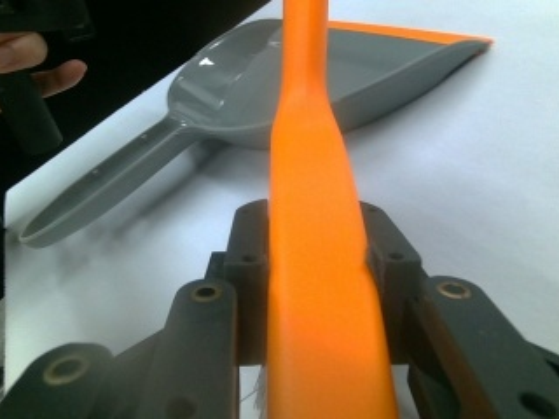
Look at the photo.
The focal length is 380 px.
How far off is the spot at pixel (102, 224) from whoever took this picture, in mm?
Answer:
245 millimetres
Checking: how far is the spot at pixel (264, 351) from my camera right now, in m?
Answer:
0.076 metres
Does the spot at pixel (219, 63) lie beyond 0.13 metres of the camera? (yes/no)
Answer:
Yes
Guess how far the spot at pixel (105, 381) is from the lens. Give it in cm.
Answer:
5.5 centimetres
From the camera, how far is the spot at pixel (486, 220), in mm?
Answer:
138 millimetres
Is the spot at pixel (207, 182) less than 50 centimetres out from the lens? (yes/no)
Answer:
Yes
